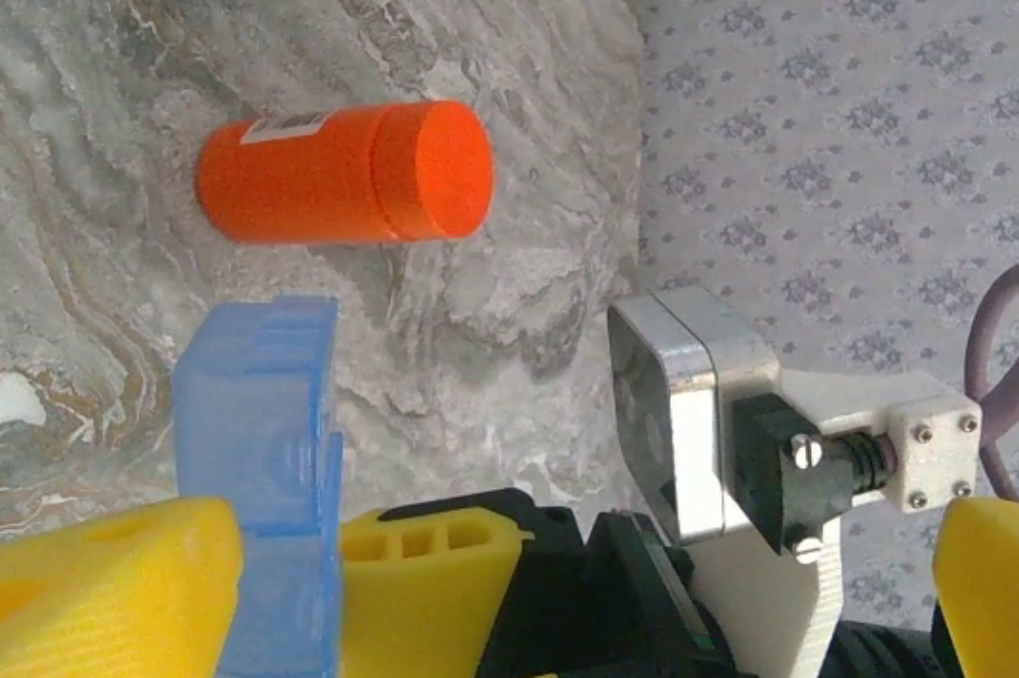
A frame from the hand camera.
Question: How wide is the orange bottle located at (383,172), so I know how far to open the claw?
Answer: 4.9 cm

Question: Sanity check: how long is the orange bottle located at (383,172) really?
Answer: 11.9 cm

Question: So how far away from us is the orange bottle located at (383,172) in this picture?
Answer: 25.8 cm

